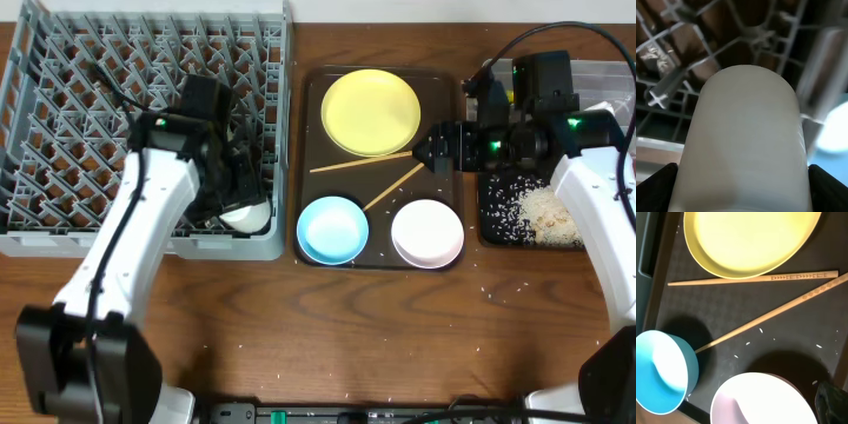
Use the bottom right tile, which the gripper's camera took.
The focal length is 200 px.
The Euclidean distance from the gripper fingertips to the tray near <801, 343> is 18 cm.
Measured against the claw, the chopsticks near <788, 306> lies right.
